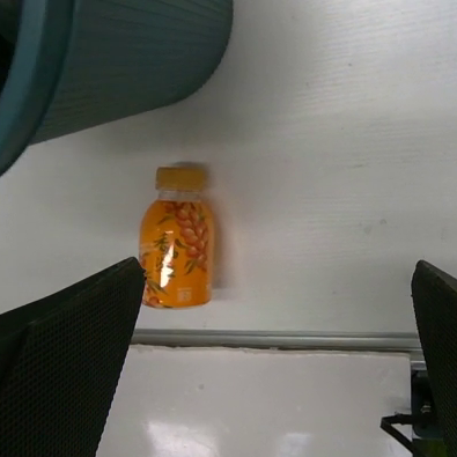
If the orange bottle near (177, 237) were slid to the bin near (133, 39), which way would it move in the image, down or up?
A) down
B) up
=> B) up
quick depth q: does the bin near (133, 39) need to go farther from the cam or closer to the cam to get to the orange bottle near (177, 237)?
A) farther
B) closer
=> A) farther
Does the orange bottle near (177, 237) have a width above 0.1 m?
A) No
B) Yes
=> A) No
